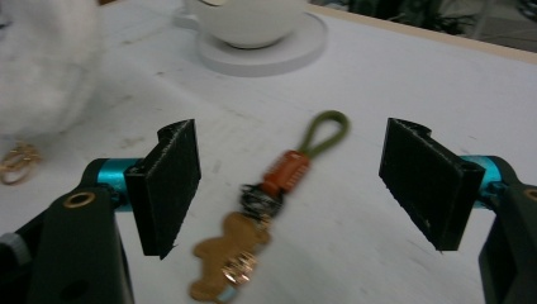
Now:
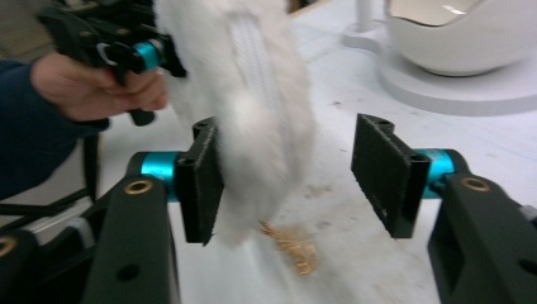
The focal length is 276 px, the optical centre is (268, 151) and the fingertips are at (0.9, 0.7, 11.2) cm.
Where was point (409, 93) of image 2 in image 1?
[217, 62]
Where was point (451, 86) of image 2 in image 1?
[247, 56]
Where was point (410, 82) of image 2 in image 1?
[218, 54]
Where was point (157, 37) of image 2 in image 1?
out of view
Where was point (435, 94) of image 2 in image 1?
[235, 62]
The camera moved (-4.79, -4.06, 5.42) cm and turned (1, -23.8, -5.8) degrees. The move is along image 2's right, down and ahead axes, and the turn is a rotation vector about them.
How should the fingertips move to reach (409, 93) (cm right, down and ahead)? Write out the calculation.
Match in image 1: (217, 62)
Lens distortion: small
Without the rotation = (217, 62) rotated by (-1, 23.8, 5.8) degrees = (342, 67)
Shift in x = 342 - 409 = -67 px
Pixels from centre = 342 - 268 = 74 px
Depth = (focal length · move right - pixels from centre · move ahead) / shift = (276 · (-4.79) - 74 · 5.42) / (-67) = (-1322.04 - 401.08) / (-67) = -1723.12 / (-67) = 25.7 cm
Right of the camera ≈ 13.3 cm
Down from the camera ≈ -5.5 cm
Offset = (right, down, depth) - fingertips = (13.3, -5.5, 25.7) - (0.9, 0.7, 11.2) = (12.4, -6.2, 14.5) cm
Would the fingertips close on that exact spot? no
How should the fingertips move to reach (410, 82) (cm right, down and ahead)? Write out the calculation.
Match in image 1: (218, 54)
Lens distortion: small
Without the rotation = (218, 54) rotated by (-1, 23.8, 5.8) degrees = (344, 59)
Shift in x = 344 - 410 = -66 px
Pixels from centre = 344 - 268 = 76 px
Depth = (focal length · move right - pixels from centre · move ahead) / shift = (276 · (-4.79) - 76 · 5.42) / (-66) = (-1322.04 - 411.92) / (-66) = -1733.96 / (-66) = 26.3 cm
Right of the camera ≈ 13.8 cm
Down from the camera ≈ -6.6 cm
Offset = (right, down, depth) - fingertips = (13.8, -6.6, 26.3) - (0.9, 0.7, 11.2) = (12.9, -7.3, 15.1) cm
Would the fingertips close on that exact spot? no
